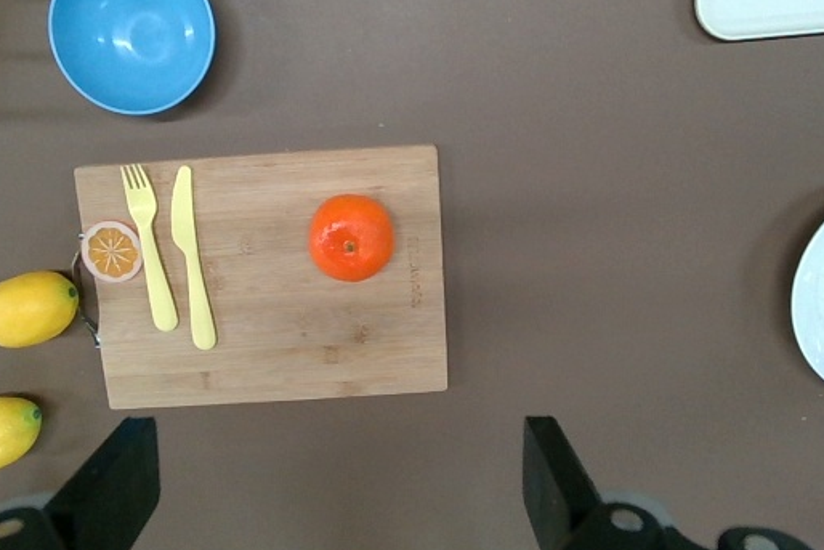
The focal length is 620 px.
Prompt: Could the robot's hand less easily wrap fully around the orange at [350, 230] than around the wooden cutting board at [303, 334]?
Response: no

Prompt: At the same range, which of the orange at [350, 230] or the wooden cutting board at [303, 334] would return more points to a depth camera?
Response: the wooden cutting board

